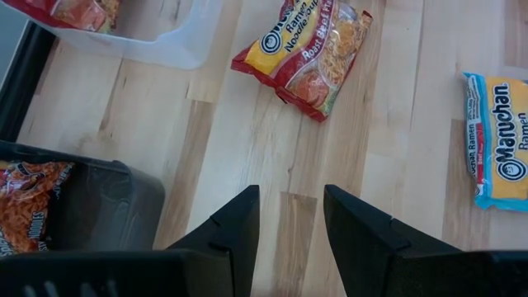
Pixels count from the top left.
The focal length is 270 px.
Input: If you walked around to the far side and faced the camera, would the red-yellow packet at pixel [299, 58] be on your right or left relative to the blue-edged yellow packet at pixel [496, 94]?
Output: right
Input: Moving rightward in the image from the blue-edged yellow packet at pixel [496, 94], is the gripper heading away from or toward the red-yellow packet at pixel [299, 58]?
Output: away from
